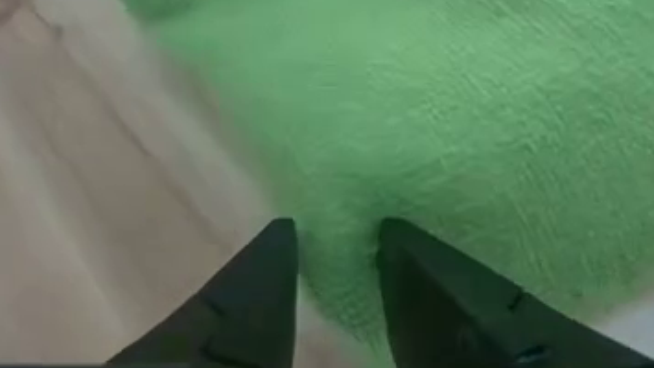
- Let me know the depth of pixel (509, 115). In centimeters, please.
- Close to 11.2 centimeters.
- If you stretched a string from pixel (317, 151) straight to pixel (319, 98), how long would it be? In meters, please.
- The distance is about 0.013 meters.
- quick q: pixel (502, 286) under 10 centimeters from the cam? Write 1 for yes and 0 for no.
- 1
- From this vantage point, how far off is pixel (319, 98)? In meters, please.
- Somewhere near 0.125 meters.
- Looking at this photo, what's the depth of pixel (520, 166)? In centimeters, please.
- 11.1 centimeters from the camera.
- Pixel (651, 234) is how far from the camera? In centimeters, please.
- Looks like 11.4 centimeters.
